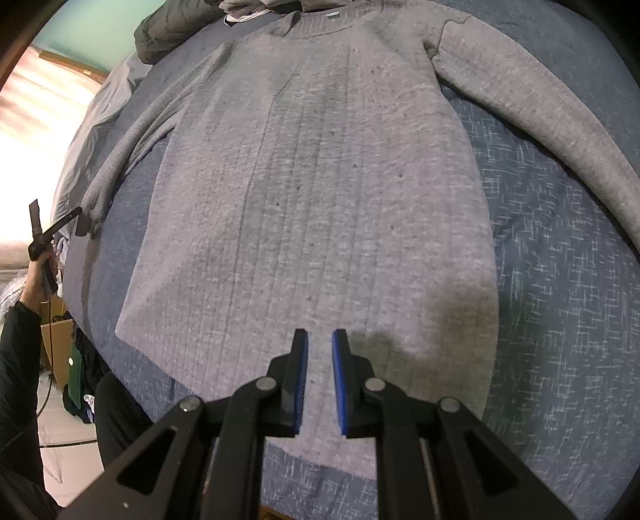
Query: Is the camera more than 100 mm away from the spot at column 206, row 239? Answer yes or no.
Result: yes
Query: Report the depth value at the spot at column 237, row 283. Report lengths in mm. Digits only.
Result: 196
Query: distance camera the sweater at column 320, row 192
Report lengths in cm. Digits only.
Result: 18.1
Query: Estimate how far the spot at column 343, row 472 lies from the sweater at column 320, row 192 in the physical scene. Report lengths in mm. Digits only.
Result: 221
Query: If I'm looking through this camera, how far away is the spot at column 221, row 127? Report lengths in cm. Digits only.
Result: 25.3
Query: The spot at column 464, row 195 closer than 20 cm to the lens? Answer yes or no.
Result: yes
